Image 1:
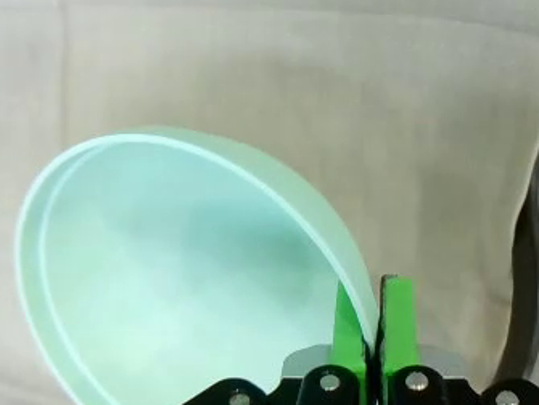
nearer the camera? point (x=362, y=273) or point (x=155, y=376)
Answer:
Point (x=362, y=273).
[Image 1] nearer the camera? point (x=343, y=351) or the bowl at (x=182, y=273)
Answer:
Point (x=343, y=351).
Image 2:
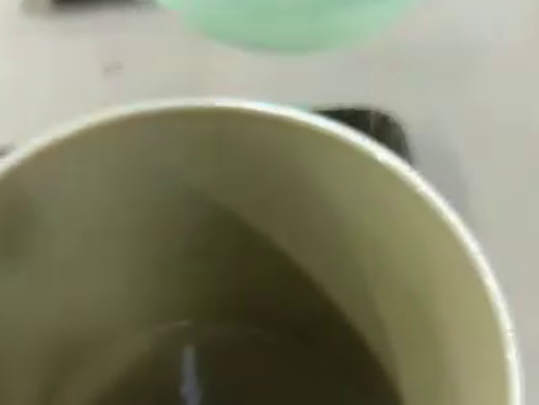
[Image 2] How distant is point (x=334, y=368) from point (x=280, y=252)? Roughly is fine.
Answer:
Roughly 3cm.
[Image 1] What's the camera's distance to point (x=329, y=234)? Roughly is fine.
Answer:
Roughly 13cm.
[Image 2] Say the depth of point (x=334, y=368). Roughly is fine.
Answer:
Roughly 14cm.
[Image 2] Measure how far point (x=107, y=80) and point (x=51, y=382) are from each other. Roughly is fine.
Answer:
Roughly 41cm.
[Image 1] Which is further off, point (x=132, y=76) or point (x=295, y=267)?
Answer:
Point (x=132, y=76).
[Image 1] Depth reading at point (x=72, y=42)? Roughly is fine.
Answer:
Roughly 24cm.
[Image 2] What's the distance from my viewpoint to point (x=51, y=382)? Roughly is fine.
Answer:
Roughly 13cm.
